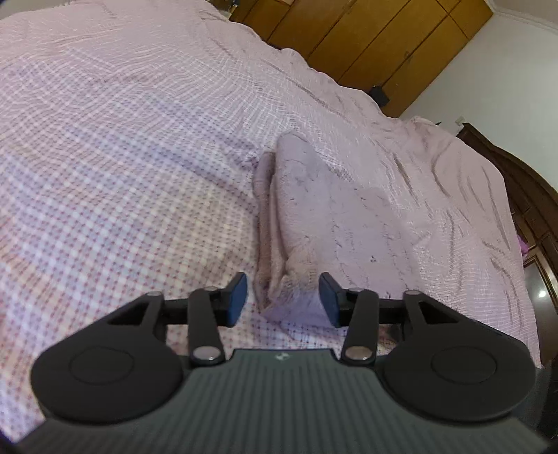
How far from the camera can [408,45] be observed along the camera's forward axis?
6.747ft

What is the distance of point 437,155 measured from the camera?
46.28 inches

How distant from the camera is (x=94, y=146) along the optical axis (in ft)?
0.600

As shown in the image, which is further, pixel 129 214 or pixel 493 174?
pixel 493 174

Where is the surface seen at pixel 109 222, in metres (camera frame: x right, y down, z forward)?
(-0.129, 0.004, 0.163)

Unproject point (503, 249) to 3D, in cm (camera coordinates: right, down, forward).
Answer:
(95.8, 14.0, 82.5)

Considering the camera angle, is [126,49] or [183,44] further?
[183,44]

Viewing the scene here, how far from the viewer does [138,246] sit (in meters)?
0.170

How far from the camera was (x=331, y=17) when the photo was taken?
1936 mm

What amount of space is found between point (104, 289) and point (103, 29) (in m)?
0.514

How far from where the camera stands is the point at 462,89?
1.881 meters

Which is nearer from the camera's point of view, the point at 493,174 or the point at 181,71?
the point at 181,71

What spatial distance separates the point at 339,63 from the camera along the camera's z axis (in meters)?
2.273

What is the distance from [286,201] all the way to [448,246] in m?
0.623

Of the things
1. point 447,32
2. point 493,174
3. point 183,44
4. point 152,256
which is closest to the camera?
point 152,256

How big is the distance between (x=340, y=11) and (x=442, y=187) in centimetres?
201.5

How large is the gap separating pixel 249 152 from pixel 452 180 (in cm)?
115.2

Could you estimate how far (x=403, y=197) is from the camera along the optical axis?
0.660 m

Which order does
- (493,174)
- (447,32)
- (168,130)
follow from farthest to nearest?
(447,32) > (493,174) > (168,130)

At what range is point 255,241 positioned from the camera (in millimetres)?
242

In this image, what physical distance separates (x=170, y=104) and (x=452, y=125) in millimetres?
2457

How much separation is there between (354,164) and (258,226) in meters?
0.392

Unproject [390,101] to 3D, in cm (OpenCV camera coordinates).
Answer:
(119.4, -128.4, 252.0)
